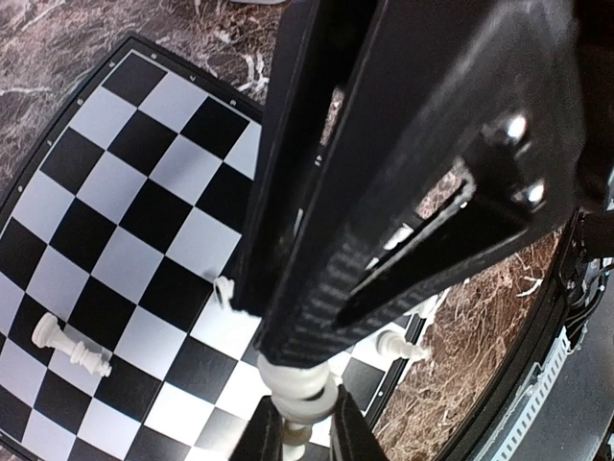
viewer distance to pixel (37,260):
14.4 centimetres
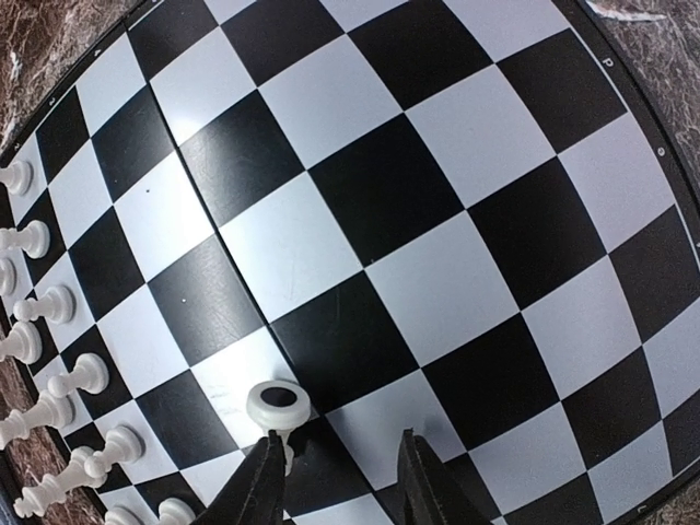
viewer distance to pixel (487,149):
9.3 centimetres
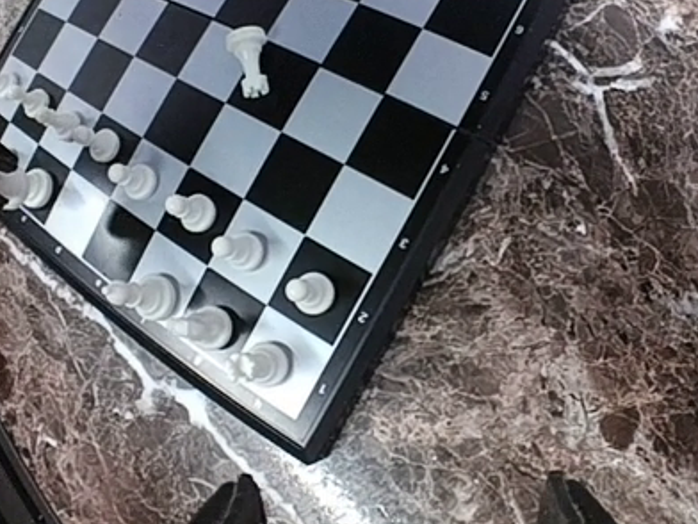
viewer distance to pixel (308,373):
23.3 centimetres
